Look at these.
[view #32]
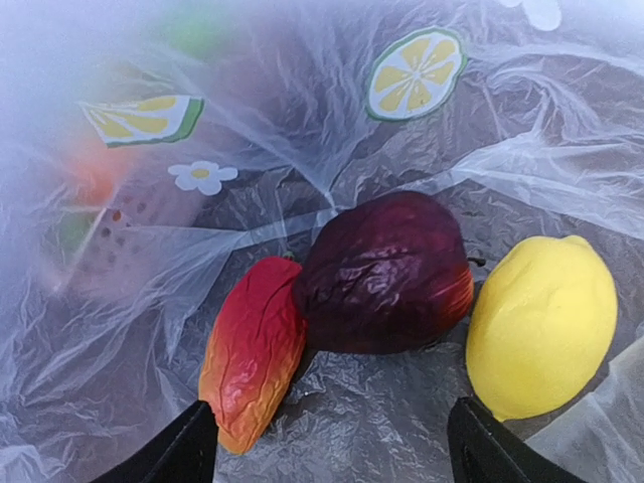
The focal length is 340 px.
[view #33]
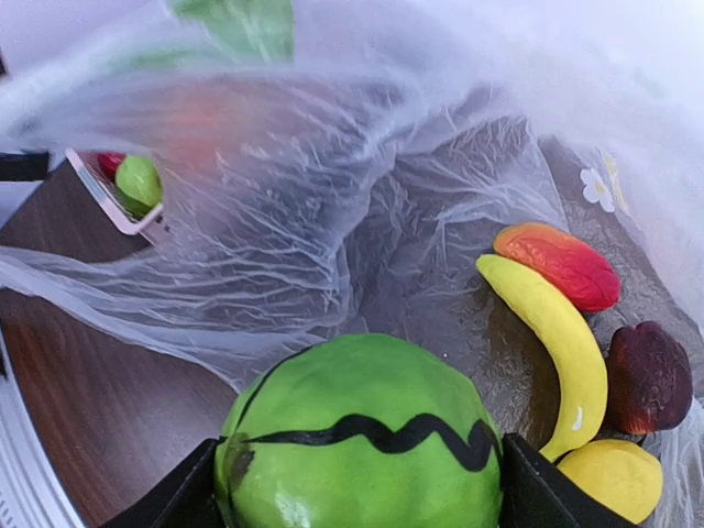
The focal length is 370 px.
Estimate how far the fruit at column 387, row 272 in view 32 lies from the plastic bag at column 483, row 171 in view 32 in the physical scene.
Approximately 120 millimetres.
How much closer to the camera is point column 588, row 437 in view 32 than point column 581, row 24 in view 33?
204 millimetres.
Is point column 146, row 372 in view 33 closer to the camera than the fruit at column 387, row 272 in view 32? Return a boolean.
False
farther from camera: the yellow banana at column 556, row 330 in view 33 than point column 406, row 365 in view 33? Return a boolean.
True
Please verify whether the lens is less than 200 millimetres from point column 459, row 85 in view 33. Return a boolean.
False
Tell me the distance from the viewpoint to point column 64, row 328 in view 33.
Approximately 311 millimetres.
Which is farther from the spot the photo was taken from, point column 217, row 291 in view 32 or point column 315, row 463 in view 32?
Point column 217, row 291 in view 32.
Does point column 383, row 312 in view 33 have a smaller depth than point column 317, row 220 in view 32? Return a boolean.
False
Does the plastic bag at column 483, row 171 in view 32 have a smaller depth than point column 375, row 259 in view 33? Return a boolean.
True
